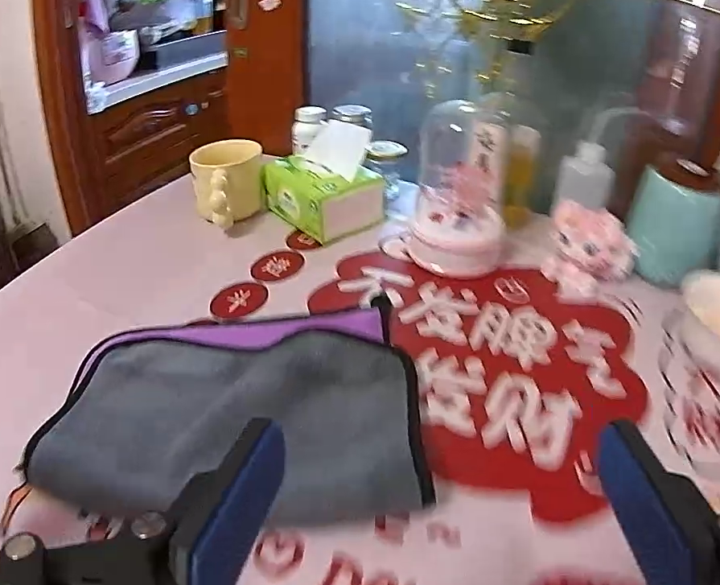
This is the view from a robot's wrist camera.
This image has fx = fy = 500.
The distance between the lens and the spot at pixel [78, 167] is 118.7 cm.
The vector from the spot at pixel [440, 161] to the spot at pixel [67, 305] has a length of 43.7 cm.
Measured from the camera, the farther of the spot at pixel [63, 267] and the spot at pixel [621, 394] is the spot at pixel [63, 267].
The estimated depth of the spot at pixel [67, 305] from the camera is 47.9 cm.
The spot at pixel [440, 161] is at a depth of 49.6 cm.
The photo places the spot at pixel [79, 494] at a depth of 28.4 cm.
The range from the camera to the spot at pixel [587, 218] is 46.5 cm.
